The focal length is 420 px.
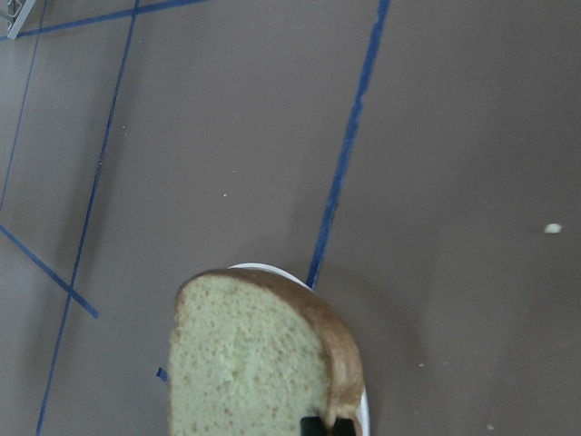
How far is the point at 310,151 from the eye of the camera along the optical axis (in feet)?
1.115

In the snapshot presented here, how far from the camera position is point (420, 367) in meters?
0.261

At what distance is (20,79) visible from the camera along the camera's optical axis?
2.927ft

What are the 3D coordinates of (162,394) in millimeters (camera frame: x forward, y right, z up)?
(425, -130, -181)

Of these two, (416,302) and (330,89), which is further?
(330,89)

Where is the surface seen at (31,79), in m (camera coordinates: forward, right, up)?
(0.840, -0.523, 0.276)

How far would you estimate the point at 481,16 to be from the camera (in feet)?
0.861

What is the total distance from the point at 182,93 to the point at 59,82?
0.395 m

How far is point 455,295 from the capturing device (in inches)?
9.93

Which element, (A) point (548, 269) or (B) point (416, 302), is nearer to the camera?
(A) point (548, 269)

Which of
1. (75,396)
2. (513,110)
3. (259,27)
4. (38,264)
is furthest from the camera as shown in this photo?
(38,264)

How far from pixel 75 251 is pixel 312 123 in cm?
43.1

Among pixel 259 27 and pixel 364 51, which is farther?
pixel 259 27

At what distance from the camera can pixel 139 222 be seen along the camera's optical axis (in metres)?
0.494

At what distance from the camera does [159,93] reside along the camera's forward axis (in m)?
0.502

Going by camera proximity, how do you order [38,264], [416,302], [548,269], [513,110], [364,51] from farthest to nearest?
1. [38,264]
2. [364,51]
3. [416,302]
4. [513,110]
5. [548,269]

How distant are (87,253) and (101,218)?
5.6 cm

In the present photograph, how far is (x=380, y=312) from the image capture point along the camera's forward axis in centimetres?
28.2

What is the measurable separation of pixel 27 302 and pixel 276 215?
56.3 cm

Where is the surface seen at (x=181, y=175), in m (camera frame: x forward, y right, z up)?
(0.452, -0.119, 0.044)

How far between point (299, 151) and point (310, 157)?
1.4cm

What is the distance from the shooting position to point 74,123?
2.166 feet

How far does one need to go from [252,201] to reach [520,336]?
0.758ft
